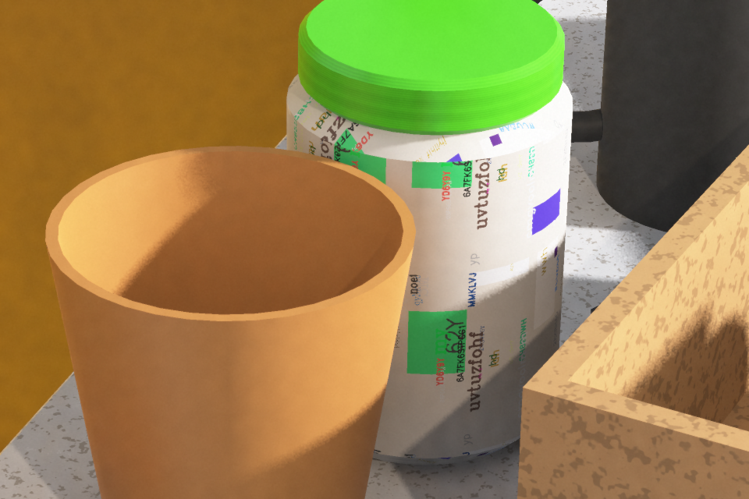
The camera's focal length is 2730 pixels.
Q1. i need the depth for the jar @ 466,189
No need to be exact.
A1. 68 cm

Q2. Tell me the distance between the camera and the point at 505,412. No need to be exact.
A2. 72 cm

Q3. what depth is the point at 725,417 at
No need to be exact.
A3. 74 cm

